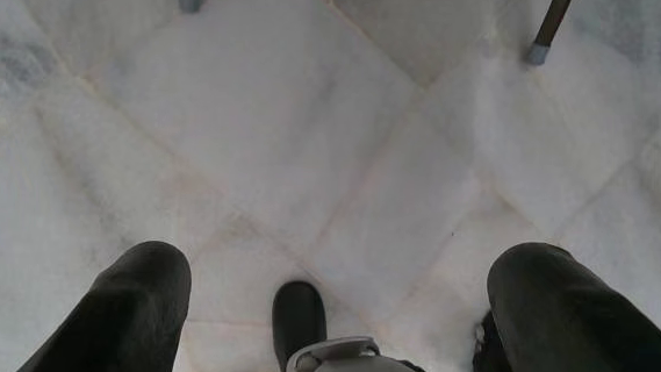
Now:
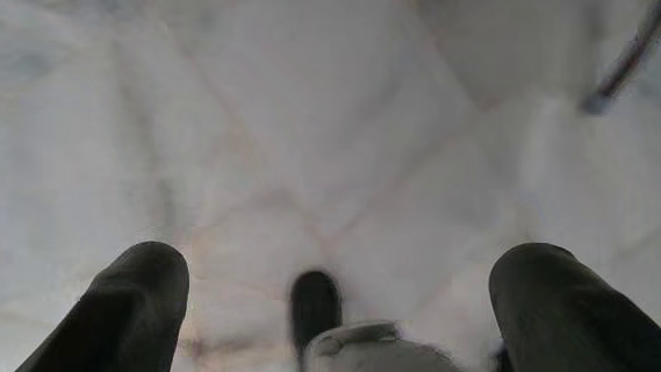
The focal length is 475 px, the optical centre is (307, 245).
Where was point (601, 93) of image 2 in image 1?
[540, 42]
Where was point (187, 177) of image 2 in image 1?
[146, 228]
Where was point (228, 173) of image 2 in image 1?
[186, 215]
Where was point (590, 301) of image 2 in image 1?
on the gripper
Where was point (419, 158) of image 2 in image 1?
[373, 152]
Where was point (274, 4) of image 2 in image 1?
[188, 30]
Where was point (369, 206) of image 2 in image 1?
[335, 212]
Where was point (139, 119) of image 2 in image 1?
[82, 182]
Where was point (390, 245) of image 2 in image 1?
[365, 246]
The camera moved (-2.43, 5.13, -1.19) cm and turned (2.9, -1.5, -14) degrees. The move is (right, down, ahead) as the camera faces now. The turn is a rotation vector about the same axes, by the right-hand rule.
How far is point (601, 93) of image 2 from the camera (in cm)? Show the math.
Match in image 1: (540, 42)
Lens distortion: small
With the camera's turn undone = (540, 42) rotated by (-2.9, 1.5, 14) degrees = (591, 130)
Shift in y = 130 - 93 = 37 px
Pixels from centre = 130 - 245 = -115 px
Depth = (focal length × move down - pixels from centre × move ahead) / shift = (475 × 5.13 - (-115) × (-1.19)) / 37 = (2436.75 - 136.85) / 37 = 2299.9 / 37 = 62.2 cm
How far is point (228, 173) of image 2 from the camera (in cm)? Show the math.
Match in image 1: (186, 215)
Lens distortion: small
With the camera's turn undone = (186, 215) rotated by (-2.9, 1.5, 14) degrees = (207, 212)
Shift in y = 212 - 173 = 39 px
Pixels from centre = 212 - 245 = -33 px
Depth = (focal length × move down - pixels from centre × move ahead) / shift = (475 × 5.13 - (-33) × (-1.19)) / 39 = (2436.75 - 39.27) / 39 = 2397.48 / 39 = 61.5 cm
